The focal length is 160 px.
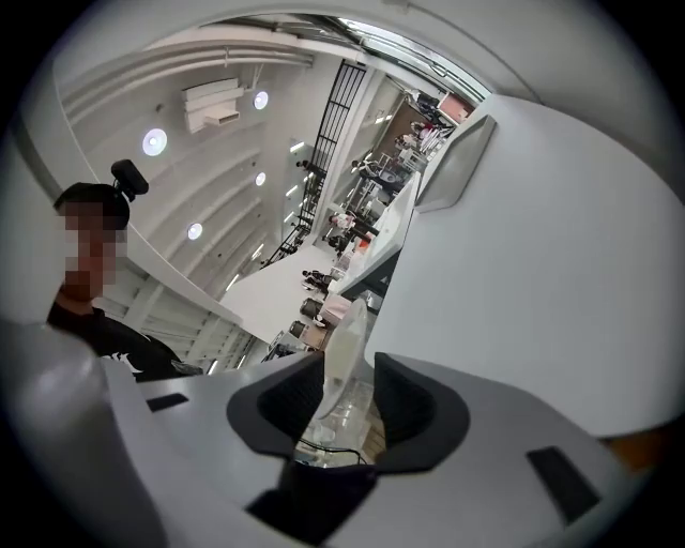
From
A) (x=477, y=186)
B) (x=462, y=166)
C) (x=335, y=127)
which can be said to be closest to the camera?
(x=477, y=186)

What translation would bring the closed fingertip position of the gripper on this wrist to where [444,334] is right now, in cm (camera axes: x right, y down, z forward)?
(16.7, 4.4, 12.1)

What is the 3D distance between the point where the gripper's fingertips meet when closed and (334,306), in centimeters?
225.5

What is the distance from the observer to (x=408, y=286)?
422 millimetres

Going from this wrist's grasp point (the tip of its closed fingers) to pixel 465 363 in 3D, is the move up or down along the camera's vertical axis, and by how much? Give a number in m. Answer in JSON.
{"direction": "down", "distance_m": 0.062}

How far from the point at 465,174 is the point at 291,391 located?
545 millimetres

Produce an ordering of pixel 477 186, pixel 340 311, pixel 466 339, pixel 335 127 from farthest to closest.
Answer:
pixel 335 127 > pixel 340 311 > pixel 477 186 > pixel 466 339

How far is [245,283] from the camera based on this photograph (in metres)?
4.628

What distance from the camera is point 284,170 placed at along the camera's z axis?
5.013m

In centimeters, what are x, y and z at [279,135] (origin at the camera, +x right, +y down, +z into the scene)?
(-212.2, -450.3, 405.9)

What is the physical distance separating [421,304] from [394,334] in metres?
0.098

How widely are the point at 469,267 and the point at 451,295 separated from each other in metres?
0.061

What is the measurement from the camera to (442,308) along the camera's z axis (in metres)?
0.263

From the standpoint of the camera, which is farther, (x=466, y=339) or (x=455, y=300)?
(x=455, y=300)

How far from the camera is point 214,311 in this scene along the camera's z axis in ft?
7.491

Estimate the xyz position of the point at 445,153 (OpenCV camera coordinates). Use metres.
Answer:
(0.430, -0.519, 0.531)

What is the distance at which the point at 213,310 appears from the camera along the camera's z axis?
224.2cm

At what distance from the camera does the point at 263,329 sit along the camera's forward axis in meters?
4.001

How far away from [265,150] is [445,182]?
20.798 ft

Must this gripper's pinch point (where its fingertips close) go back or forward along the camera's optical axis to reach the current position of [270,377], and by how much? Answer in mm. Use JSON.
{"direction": "back", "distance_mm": 41}

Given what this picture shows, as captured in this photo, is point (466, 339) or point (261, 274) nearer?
point (466, 339)

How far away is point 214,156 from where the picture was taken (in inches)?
115.31

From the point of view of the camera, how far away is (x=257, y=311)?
13.760 ft

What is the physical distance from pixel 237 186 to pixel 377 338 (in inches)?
240.97

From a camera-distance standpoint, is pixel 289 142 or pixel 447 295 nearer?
pixel 447 295

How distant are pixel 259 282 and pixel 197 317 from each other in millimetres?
2670

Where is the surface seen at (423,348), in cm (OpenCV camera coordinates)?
(13.7, 13.1, 25.5)
